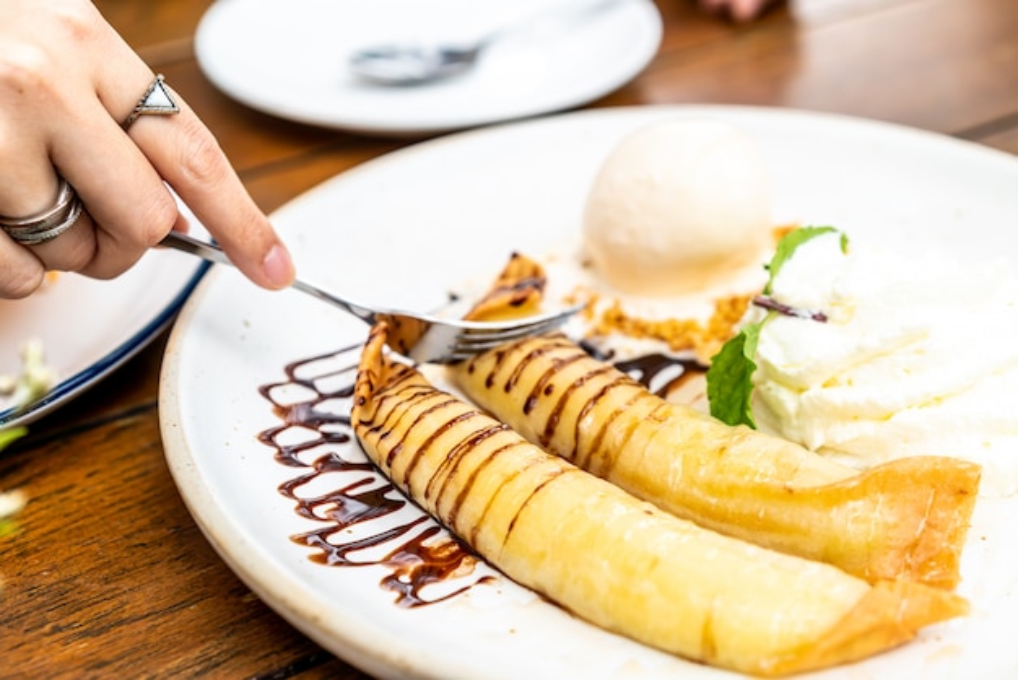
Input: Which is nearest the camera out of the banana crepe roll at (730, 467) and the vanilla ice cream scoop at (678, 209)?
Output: the banana crepe roll
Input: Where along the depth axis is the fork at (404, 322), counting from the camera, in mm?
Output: 421 millimeters
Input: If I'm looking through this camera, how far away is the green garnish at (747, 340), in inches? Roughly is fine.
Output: 16 inches
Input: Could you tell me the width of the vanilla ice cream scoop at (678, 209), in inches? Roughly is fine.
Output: 2 inches
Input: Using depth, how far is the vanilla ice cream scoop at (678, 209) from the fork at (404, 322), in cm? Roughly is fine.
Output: 10 centimeters
